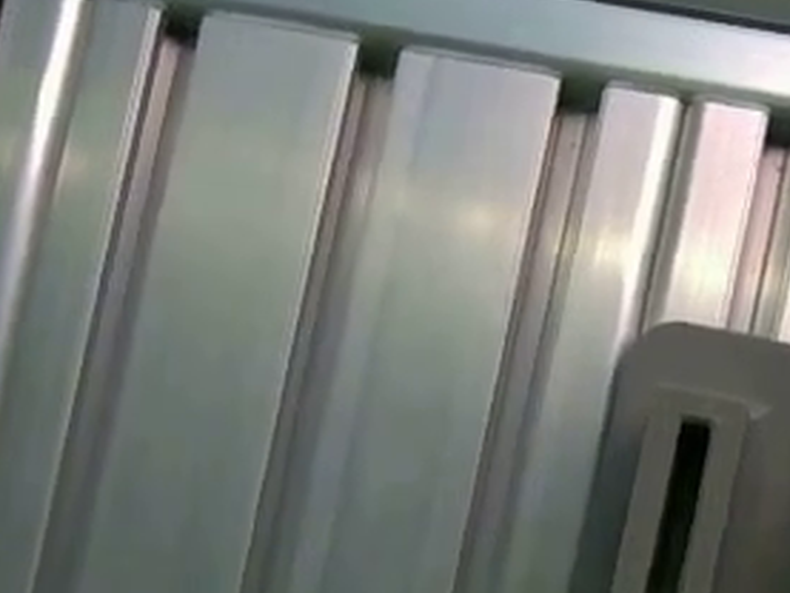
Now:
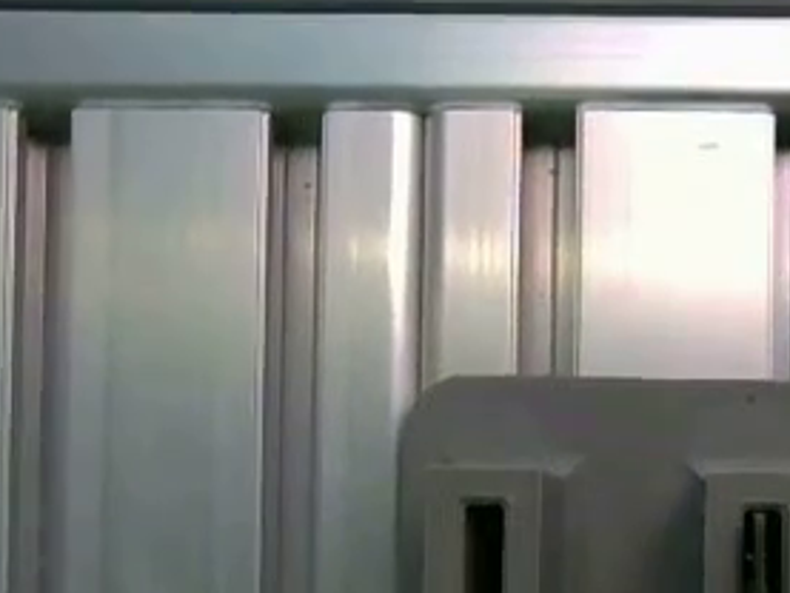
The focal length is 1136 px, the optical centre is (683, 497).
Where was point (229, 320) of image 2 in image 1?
[496, 245]
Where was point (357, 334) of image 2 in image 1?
[597, 276]
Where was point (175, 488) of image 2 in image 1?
[426, 375]
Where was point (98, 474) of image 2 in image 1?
[366, 352]
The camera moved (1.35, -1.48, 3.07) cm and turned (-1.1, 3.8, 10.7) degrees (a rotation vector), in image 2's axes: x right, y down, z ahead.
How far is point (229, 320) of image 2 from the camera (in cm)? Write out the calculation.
Same point in image 1: (496, 245)
Lens distortion: small
Corrected for the turn = (496, 245) rotated by (1.1, -3.8, -10.7) degrees = (370, 265)
Shift in x = 370 − 229 = 141 px
Pixels from centre = 370 − 683 = -313 px
Depth = (focal length × move right − pixels from centre × move ahead) ÷ shift = (1136 × 1.35 − (-313) × 3.07) ÷ 141 = (1533.6 − (-960.91)) ÷ 141 = 2494.51 ÷ 141 = 17.7 cm
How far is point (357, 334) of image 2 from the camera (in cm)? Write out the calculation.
Same point in image 1: (597, 276)
Lens distortion: small
Corrected for the turn = (597, 276) rotated by (1.1, -3.8, -10.7) degrees = (478, 279)
Shift in x = 478 − 357 = 121 px
Pixels from centre = 478 − 683 = -205 px
Depth = (focal length × move right − pixels from centre × move ahead) ÷ shift = (1136 × 1.35 − (-205) × 3.07) ÷ 121 = (1533.6 − (-629.35)) ÷ 121 = 2162.95 ÷ 121 = 17.9 cm
